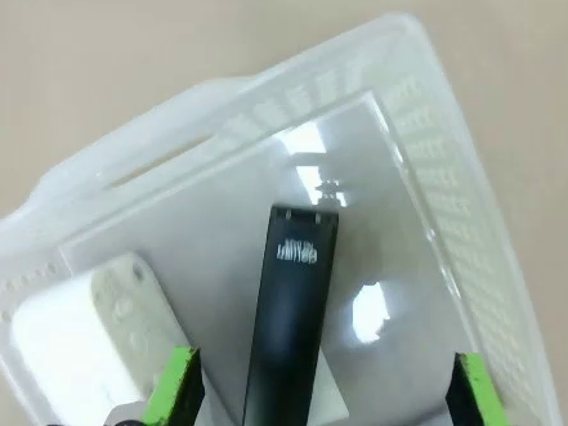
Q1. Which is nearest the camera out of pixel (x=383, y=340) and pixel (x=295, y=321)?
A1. pixel (x=295, y=321)

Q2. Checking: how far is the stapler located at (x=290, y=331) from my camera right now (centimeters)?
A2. 19.2

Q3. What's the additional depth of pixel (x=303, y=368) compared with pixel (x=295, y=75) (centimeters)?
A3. 4.3

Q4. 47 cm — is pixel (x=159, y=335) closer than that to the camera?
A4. yes

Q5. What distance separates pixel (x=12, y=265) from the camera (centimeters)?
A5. 19.9

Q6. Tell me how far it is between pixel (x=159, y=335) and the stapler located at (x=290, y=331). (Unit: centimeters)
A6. 6.4

